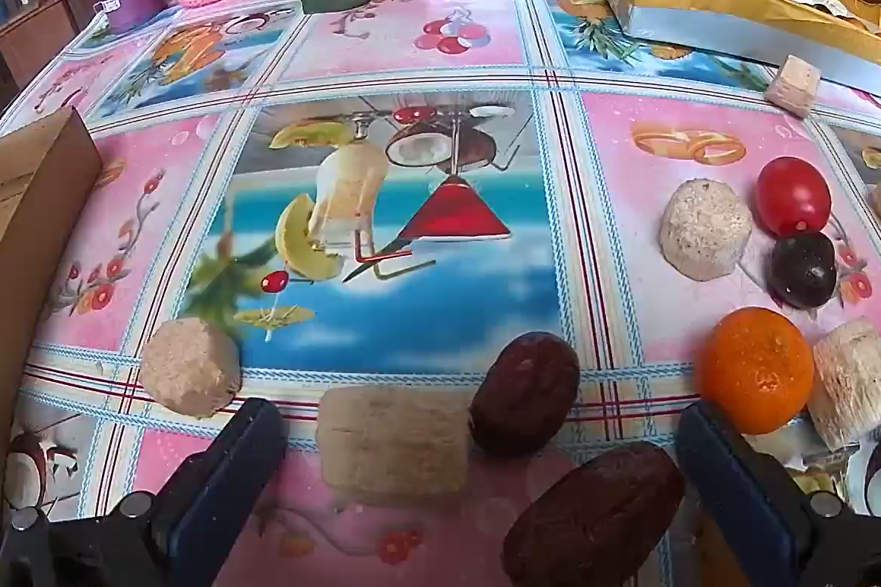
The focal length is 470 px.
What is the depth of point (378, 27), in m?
0.24
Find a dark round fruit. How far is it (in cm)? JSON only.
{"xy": [803, 273], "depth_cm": 12.1}
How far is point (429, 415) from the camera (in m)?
0.09
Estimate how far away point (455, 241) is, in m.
0.15
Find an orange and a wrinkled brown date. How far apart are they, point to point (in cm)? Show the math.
Orange: at (756, 363), depth ≈ 9.6 cm
Wrinkled brown date: at (528, 390), depth ≈ 10.0 cm
Difference in the image plane ≈ 5.6 cm
Depth difference = 10.0 − 9.6 = 0.4 cm
Distance = √(difference in the image plane² + depth difference²) = √(5.6² + 0.4²) = 5.6 cm
